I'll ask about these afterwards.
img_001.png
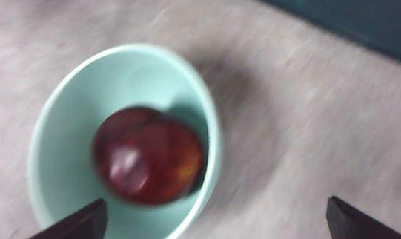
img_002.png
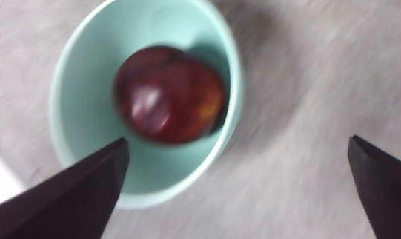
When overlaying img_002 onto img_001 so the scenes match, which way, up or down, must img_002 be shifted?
Down.

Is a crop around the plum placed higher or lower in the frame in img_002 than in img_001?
Higher.

